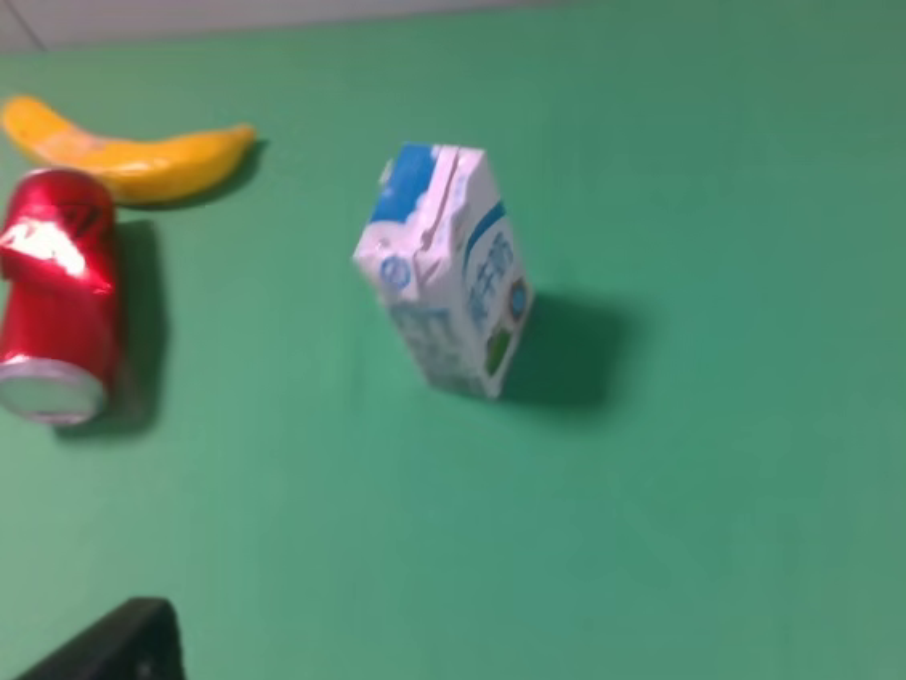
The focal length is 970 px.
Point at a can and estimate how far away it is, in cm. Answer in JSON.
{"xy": [58, 332], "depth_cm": 49.3}
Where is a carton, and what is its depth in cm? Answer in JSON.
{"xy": [436, 255], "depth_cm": 40.5}
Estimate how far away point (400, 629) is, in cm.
43.9
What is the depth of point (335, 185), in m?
0.58
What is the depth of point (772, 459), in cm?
45.4
